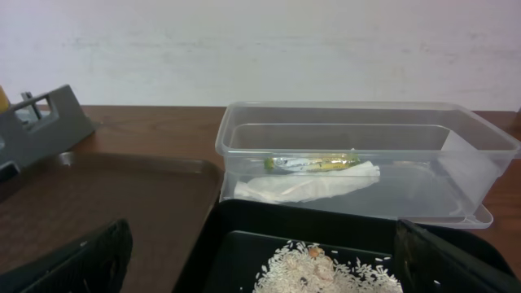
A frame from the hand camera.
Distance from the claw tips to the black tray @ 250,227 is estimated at 21.5 centimeters.
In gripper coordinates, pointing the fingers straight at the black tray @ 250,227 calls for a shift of 1.0 centimeters to the left and 13.9 centimeters down.
